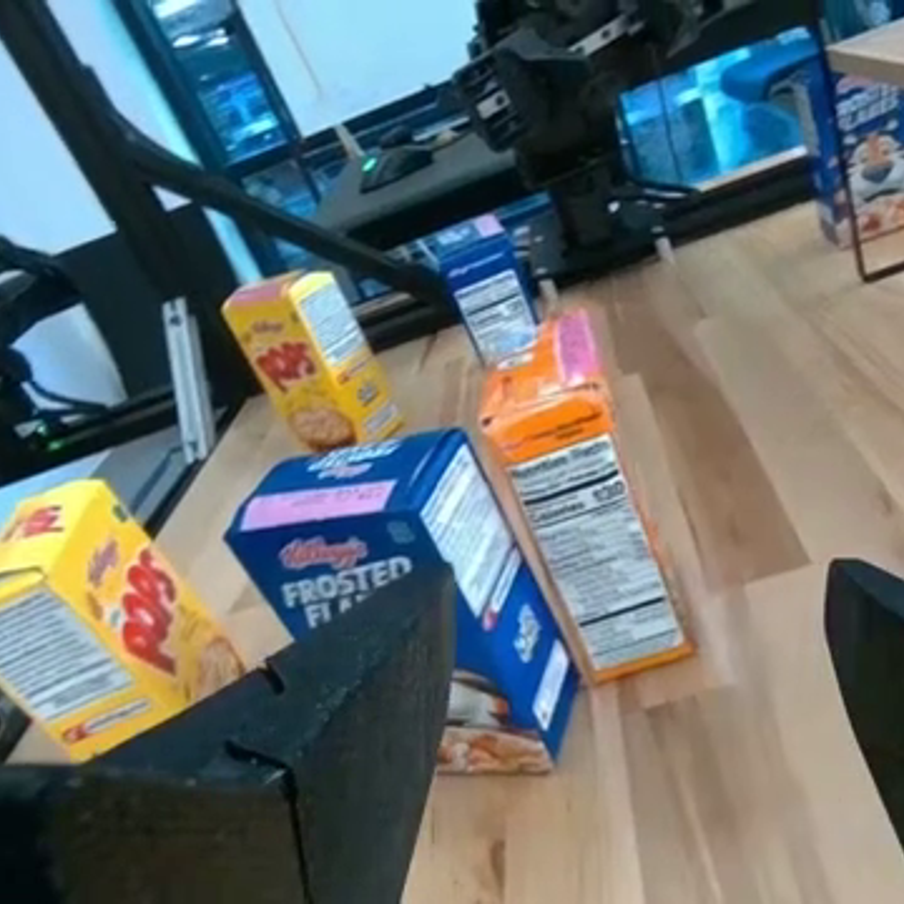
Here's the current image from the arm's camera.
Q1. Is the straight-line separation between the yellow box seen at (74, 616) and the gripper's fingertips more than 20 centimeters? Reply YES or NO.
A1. YES

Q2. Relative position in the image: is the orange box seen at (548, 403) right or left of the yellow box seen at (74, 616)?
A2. Right

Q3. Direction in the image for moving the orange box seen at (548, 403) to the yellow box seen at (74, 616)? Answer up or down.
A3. Down

